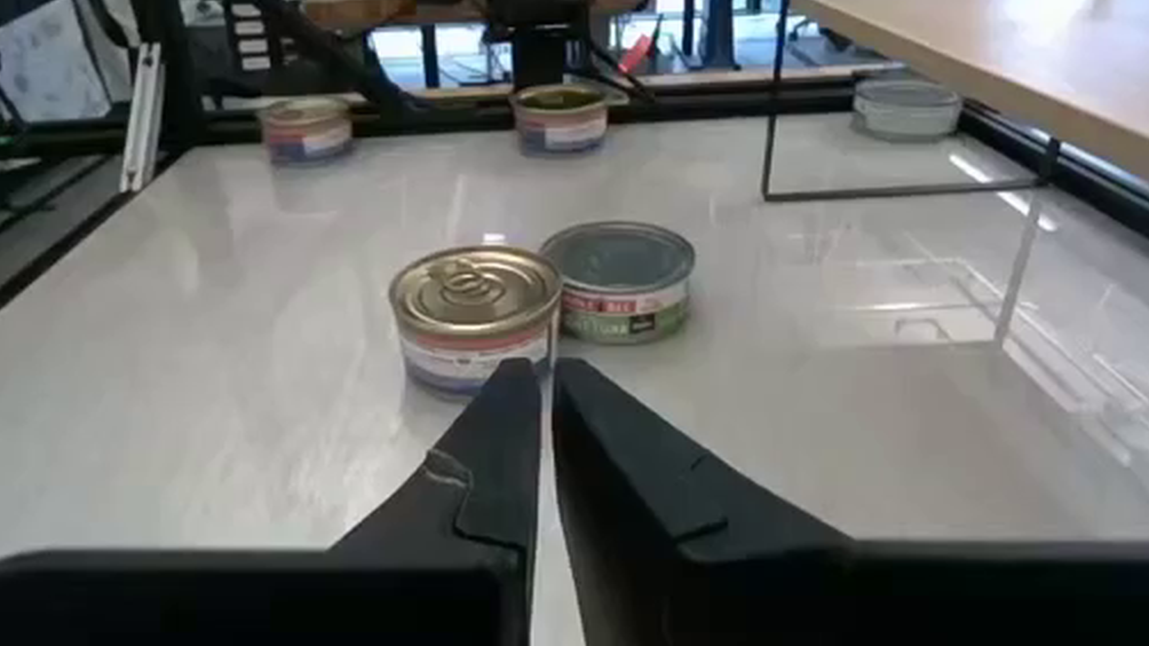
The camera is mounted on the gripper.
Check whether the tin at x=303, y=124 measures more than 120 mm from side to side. No
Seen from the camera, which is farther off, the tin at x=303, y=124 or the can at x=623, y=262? That would be the tin.
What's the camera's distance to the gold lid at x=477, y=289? Depth: 37.9 cm.
